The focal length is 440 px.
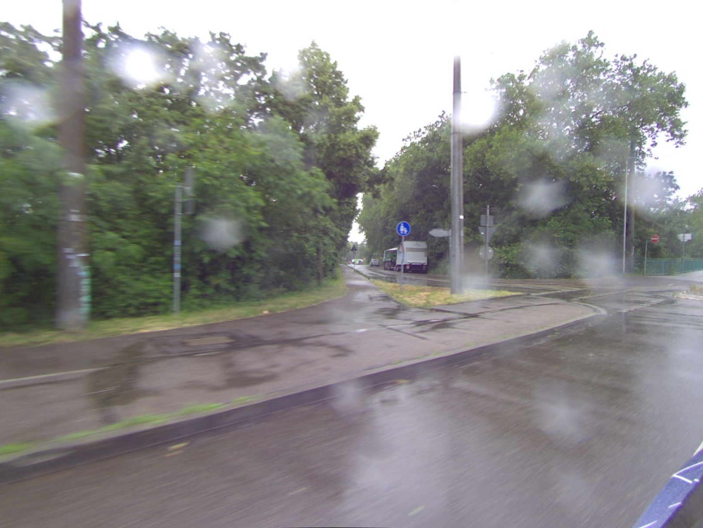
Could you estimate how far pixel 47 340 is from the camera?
6.73 m

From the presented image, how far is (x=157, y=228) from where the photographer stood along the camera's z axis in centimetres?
1080

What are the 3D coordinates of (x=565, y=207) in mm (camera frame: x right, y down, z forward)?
(16525, -4202, 34330)

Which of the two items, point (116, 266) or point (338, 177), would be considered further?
point (338, 177)

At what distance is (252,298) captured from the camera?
13.3 meters

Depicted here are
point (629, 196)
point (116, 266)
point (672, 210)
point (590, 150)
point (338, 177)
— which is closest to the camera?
point (116, 266)

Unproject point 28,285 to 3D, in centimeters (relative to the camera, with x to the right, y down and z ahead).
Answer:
(-604, 39, 794)

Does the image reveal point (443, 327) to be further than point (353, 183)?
No

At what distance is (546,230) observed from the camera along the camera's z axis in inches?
1306

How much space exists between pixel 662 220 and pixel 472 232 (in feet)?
49.7

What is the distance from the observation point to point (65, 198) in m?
7.66

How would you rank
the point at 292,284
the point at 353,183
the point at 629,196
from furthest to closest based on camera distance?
the point at 629,196
the point at 353,183
the point at 292,284

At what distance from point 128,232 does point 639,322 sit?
11.9 m

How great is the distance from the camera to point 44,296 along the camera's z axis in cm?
847

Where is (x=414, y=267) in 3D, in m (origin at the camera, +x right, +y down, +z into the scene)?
(7.24, 0.35, 50.85)

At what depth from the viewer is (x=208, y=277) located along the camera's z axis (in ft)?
39.3

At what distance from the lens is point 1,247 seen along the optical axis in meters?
6.79

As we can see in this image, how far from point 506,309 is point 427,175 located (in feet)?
120

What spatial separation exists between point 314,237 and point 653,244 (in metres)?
34.6

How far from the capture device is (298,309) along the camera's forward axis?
37.3 feet

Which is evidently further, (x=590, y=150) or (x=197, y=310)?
(x=590, y=150)

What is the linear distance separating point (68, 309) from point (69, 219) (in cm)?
155

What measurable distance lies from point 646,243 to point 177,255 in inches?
1609
